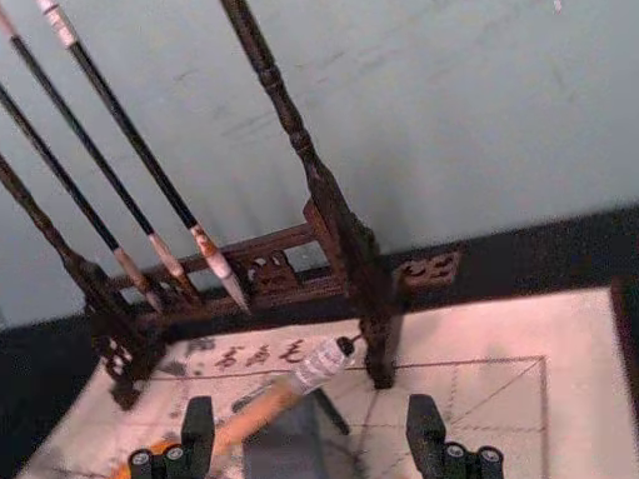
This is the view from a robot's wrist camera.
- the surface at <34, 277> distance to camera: 27 inches
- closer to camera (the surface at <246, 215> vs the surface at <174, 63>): the surface at <174, 63>
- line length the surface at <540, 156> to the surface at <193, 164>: 12 inches
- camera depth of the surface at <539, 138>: 14 inches
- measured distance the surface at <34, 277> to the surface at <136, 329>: 14 inches
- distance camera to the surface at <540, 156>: 15 inches
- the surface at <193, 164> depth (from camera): 19 inches
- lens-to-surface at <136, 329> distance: 17 inches
